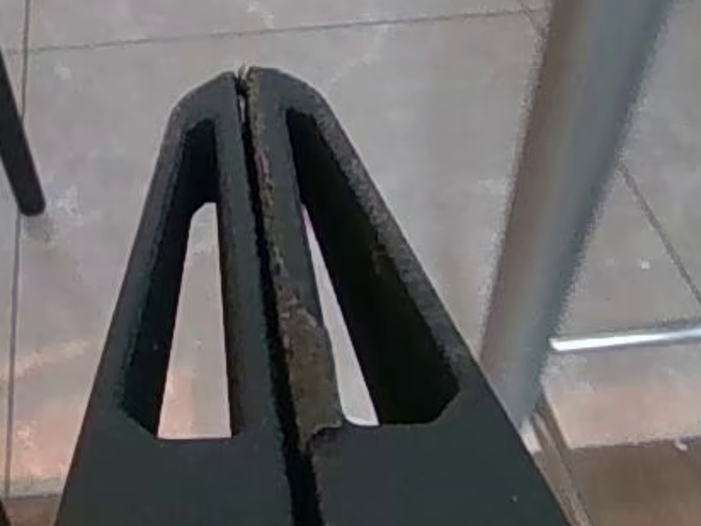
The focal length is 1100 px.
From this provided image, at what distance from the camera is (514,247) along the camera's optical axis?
2.218 feet

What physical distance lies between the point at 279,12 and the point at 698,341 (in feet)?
2.08

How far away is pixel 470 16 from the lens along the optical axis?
1.38m

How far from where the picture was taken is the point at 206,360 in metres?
0.99

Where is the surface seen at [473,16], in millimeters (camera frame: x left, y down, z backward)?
(-149, -306, -1375)

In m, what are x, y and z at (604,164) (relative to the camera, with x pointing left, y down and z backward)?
(-0.131, -0.054, -0.607)

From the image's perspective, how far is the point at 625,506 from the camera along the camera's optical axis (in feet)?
2.98

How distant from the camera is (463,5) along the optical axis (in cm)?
138.6

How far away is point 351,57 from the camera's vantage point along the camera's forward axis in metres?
1.30

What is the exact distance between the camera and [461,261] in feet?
3.54

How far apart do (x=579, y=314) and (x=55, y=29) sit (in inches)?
27.73

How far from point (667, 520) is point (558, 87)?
44.7 cm

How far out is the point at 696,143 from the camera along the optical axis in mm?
1218

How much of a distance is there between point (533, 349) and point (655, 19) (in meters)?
0.24

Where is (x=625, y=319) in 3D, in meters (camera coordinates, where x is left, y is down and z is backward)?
(-0.238, 0.046, -1.040)

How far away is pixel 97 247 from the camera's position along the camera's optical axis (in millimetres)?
1053
